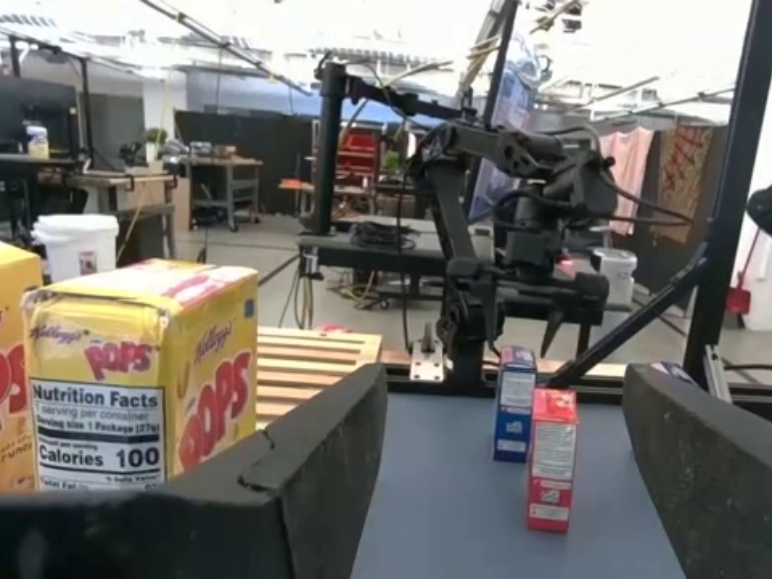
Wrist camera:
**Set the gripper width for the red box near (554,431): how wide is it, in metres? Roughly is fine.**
I'd say 0.04 metres.

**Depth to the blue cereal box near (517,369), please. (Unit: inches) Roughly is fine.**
About 23 inches from the camera.

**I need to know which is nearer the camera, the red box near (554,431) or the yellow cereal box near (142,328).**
It looks like the yellow cereal box is nearer.

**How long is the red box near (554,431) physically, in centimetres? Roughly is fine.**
About 13 centimetres, I think.

